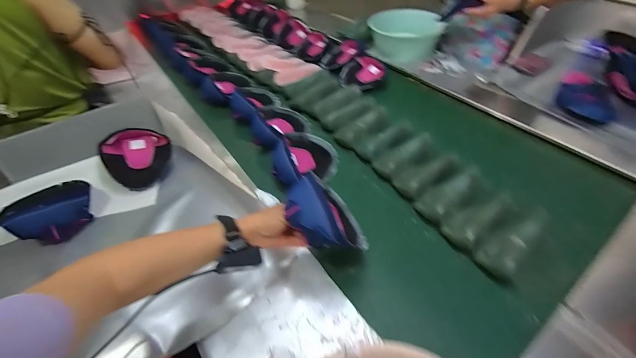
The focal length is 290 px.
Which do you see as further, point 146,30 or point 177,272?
point 146,30

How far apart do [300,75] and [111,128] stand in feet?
2.21

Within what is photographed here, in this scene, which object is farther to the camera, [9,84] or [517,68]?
[517,68]

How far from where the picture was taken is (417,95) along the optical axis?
105.7cm

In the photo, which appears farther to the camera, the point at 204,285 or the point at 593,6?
the point at 593,6

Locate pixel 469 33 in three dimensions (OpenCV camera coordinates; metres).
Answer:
(0.634, -0.611, 1.198)

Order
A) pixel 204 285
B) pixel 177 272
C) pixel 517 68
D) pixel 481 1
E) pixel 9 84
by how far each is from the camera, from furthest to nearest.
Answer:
pixel 517 68, pixel 481 1, pixel 9 84, pixel 204 285, pixel 177 272

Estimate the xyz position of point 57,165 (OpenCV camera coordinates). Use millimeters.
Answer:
(-685, -36, 752)

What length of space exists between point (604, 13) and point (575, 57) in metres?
0.18

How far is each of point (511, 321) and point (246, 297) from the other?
47.6 centimetres

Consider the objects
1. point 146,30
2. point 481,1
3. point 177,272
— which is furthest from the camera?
point 146,30

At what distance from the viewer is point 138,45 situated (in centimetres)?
141.1

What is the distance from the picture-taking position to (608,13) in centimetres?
115.4

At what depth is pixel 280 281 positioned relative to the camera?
0.56m

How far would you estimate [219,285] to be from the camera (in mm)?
554

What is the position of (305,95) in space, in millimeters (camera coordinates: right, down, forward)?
(-45, -298, 1024)

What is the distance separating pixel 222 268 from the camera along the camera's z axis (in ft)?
1.41

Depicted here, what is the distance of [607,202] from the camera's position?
0.69 metres

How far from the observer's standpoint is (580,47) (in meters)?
1.18

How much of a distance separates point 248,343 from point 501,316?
0.44 meters

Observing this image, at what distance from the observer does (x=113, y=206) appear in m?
0.70

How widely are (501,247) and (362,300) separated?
303 mm

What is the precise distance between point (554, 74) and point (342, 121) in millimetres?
845
